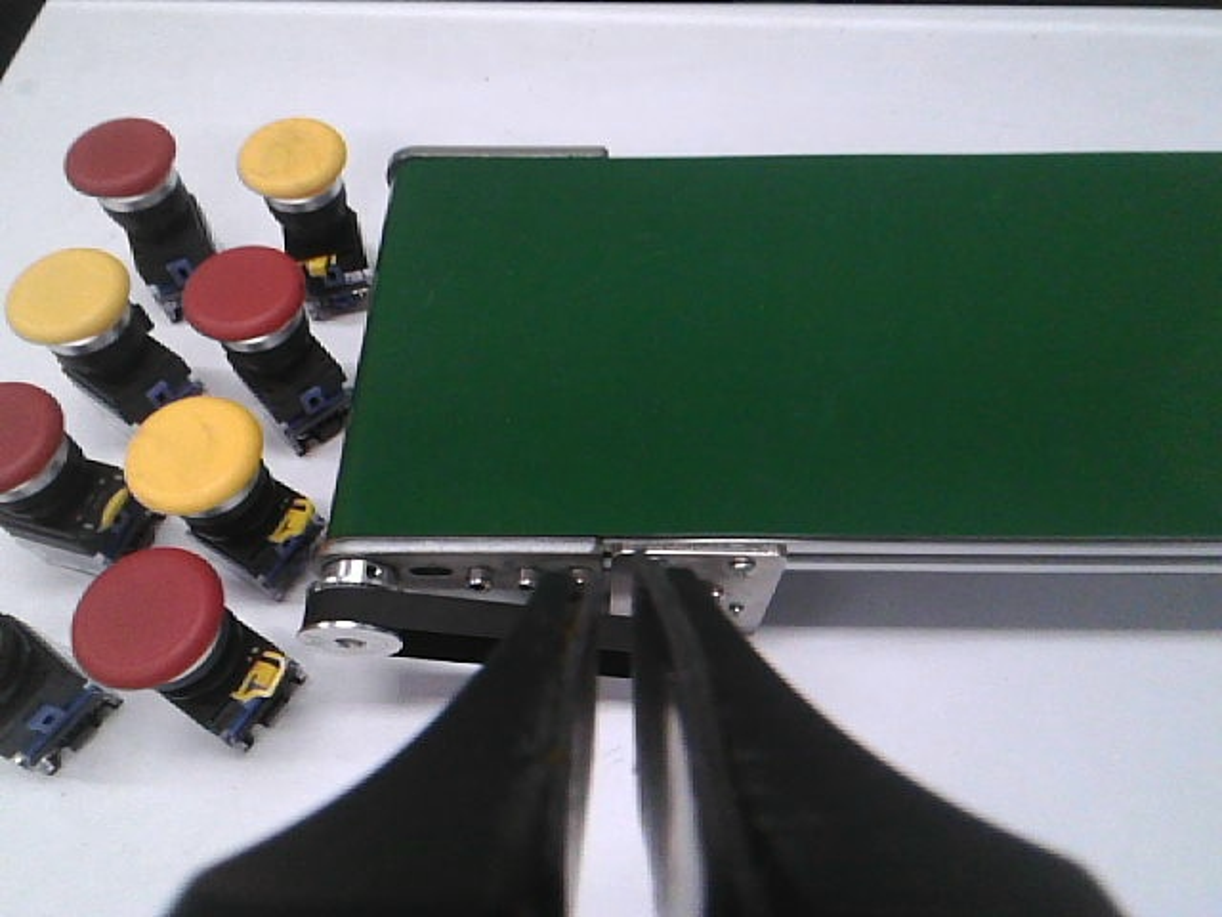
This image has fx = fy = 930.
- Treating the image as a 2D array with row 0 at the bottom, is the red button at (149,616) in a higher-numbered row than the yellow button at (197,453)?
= no
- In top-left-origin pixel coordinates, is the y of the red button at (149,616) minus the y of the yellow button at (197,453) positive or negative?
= positive
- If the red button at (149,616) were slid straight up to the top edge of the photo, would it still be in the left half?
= yes
